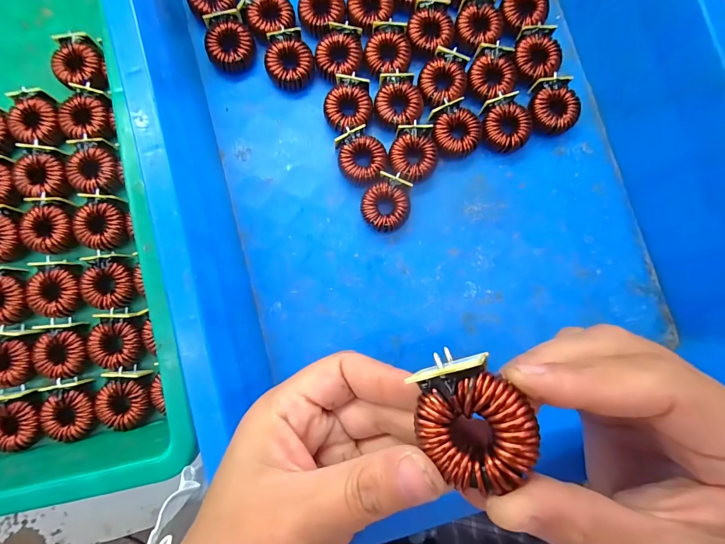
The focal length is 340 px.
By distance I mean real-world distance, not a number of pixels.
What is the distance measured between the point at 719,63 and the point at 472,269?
0.176 metres

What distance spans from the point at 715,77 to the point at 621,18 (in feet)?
0.267

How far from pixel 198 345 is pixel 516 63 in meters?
0.294

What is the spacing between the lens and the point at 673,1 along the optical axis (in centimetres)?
20.3

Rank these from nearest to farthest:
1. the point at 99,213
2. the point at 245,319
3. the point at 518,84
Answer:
1. the point at 245,319
2. the point at 99,213
3. the point at 518,84

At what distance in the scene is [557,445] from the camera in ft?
0.558

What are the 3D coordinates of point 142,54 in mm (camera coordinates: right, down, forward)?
(-118, -116, 184)

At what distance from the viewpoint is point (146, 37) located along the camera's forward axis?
19.2 centimetres

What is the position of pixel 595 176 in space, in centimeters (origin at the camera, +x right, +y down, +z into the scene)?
(18.4, -7.6, 27.2)

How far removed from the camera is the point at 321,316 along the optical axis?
261mm

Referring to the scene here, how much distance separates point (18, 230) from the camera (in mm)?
250

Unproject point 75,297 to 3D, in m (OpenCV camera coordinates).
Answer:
(-0.208, 0.019, 0.250)

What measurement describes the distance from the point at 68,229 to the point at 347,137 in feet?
0.703

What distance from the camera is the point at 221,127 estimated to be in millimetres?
270

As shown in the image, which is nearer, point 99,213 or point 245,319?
point 245,319

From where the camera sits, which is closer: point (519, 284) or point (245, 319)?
point (245, 319)

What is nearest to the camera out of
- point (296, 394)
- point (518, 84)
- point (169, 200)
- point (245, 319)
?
point (296, 394)

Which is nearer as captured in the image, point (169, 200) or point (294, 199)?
point (169, 200)

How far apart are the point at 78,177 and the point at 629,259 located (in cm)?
41.8

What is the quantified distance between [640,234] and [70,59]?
45.6 cm

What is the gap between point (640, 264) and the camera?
26.3 centimetres

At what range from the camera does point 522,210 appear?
270 millimetres

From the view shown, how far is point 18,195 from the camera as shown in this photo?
9.98 inches
